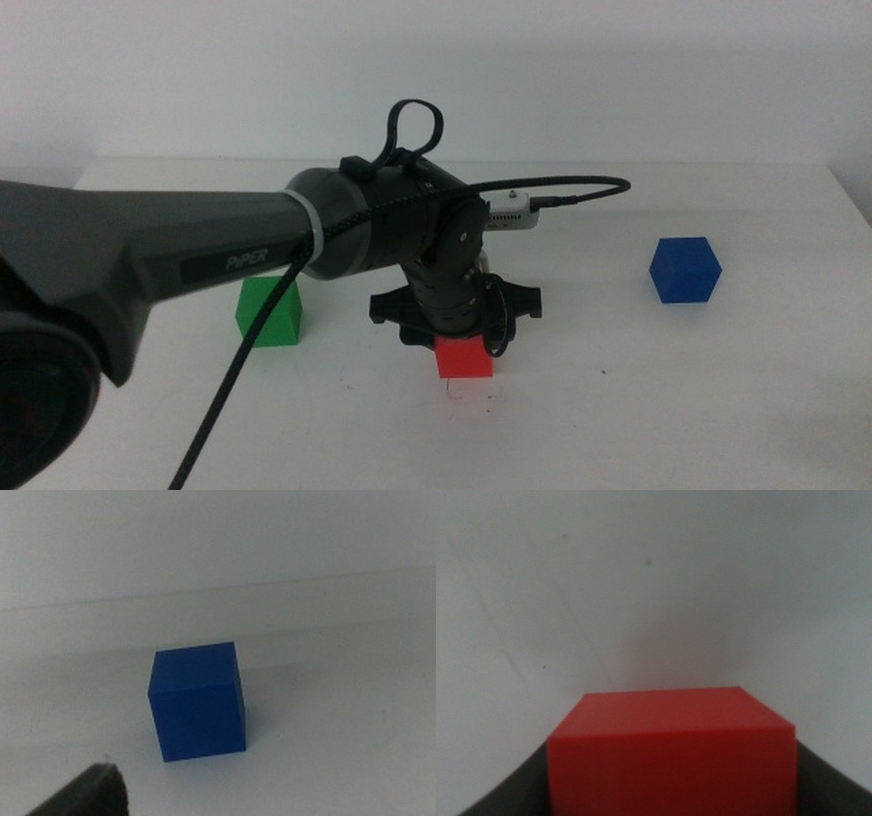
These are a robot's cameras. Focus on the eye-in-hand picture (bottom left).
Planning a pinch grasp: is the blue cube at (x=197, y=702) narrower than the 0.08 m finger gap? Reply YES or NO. YES
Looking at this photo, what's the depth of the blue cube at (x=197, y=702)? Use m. 0.396 m
